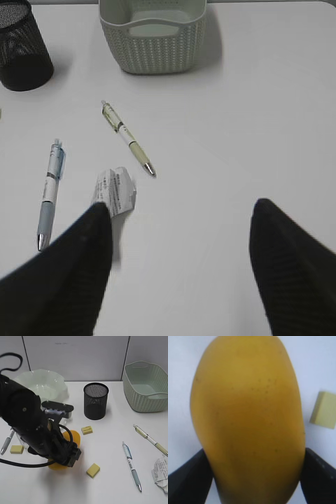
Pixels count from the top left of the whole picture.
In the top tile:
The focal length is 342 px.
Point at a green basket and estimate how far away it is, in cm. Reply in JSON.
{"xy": [152, 42], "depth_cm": 45.4}
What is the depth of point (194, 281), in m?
0.329
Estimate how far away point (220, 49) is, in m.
0.548
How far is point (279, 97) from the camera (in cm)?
48.0
